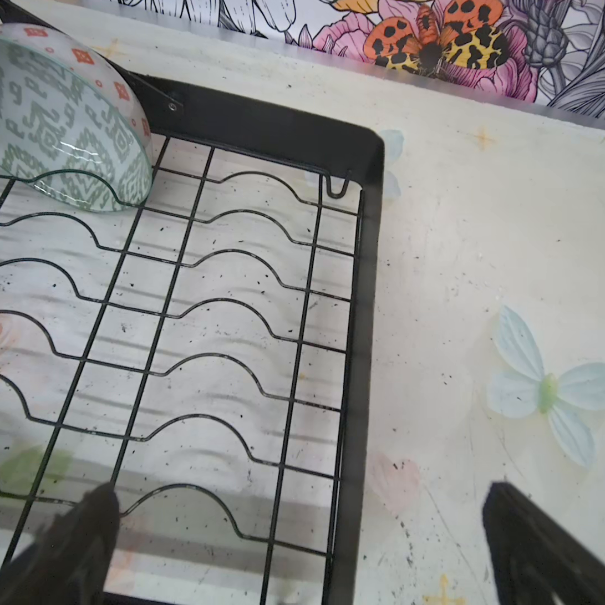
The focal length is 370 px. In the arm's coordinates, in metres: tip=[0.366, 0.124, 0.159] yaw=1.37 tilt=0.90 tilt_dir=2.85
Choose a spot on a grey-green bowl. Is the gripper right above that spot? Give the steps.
Grey-green bowl: pixel (41, 112)
Going straight down, the gripper lands at: (272, 487)
Offset right in the image ≈ -0.168 m
Offset up in the image ≈ 0.222 m
Image right, in the arm's axes = (cos(yaw), sin(yaw)) = (cos(1.37), sin(1.37)) = (0.199, 0.980)
Image up, in the arm's axes = (-sin(yaw), cos(yaw)) = (-0.980, 0.199)
Move = offset right * image right + offset up * image up = -0.168 * (0.199, 0.980) + 0.222 * (-0.980, 0.199) = (-0.251, -0.120) m
New position = tip + move = (0.366, 0.124) + (-0.251, -0.120) = (0.115, 0.004) m
Length of the move = sqrt((-0.251)^2 + (-0.120)^2) = 0.278 m
Lined up (within 0.02 m)? 0.278 >= 0.02, so no
